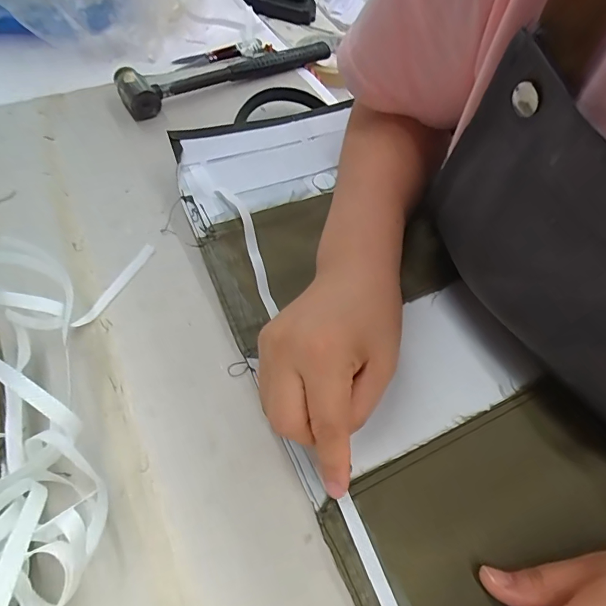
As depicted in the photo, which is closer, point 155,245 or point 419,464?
point 419,464

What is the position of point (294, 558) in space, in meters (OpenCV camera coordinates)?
(-0.004, 0.137, 0.225)

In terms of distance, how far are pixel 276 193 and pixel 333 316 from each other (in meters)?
0.180

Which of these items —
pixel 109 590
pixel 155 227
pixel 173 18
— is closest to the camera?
pixel 109 590

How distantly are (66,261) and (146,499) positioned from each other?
7.49 inches

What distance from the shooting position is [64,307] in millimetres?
253

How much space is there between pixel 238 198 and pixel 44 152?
19.2 cm

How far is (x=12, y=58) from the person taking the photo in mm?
473

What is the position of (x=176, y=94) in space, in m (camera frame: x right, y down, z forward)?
(-0.130, -0.215, 0.433)

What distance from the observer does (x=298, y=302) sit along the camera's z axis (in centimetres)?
25.4

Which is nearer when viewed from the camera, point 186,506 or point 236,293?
point 186,506

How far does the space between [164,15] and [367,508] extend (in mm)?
571

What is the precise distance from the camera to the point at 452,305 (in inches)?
12.48

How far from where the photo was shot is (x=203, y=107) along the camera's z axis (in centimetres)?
45.9

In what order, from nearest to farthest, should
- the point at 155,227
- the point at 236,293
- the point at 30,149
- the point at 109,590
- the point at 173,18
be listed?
the point at 109,590
the point at 236,293
the point at 155,227
the point at 30,149
the point at 173,18

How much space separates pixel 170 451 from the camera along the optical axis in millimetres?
252

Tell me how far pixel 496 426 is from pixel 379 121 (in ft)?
0.735

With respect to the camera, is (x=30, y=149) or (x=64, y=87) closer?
(x=30, y=149)

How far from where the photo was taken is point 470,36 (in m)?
0.219

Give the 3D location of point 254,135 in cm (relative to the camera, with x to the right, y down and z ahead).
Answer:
(-4.5, -15.3, 38.4)

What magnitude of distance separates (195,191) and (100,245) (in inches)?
3.42

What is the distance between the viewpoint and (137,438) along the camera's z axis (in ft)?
0.836

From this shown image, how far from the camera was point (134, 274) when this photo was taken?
0.317 m
